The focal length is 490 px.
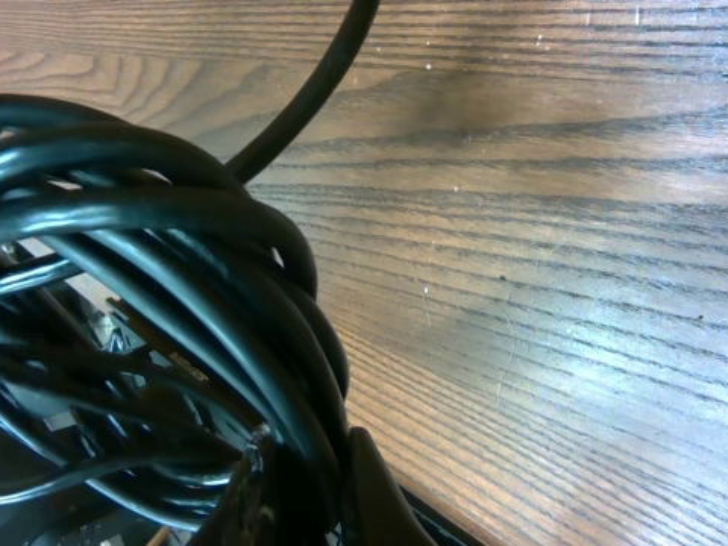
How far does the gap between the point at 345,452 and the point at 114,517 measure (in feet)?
0.831

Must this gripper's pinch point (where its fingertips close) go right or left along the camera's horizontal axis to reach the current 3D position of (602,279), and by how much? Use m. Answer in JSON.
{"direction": "right", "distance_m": 0.078}

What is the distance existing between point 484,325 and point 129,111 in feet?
0.867

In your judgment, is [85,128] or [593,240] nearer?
[85,128]

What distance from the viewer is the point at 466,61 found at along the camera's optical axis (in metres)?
0.154

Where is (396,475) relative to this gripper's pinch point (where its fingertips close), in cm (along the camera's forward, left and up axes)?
(16.5, -2.3, -7.2)

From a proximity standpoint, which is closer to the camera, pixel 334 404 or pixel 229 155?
pixel 334 404

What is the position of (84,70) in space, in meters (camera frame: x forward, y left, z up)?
(0.334, 0.198, 0.144)

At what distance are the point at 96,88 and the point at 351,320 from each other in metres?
0.254

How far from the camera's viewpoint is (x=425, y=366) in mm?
216

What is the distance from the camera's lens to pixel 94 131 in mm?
71

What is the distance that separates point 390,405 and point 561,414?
0.086m

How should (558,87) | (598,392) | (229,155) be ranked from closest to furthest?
(558,87)
(598,392)
(229,155)

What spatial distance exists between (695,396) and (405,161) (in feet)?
0.382

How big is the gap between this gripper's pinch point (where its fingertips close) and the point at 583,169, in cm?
10.6

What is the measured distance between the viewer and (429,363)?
0.213m

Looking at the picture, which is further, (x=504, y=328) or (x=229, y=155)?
(x=229, y=155)

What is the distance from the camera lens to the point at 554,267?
0.526 ft

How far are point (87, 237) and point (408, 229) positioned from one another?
0.135 meters

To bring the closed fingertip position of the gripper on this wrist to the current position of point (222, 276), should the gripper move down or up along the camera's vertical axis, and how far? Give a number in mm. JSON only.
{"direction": "up", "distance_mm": 34}

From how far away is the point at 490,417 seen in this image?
0.663 feet

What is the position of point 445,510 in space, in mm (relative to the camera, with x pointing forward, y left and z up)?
(243, -39, -116)

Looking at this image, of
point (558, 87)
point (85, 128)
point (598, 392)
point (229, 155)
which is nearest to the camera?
point (85, 128)

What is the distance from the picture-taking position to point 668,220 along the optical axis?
0.135 metres

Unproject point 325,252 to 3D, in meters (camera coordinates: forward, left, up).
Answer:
(0.232, 0.019, 0.010)

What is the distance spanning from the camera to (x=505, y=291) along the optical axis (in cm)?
17.6

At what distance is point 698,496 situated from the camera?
158 mm
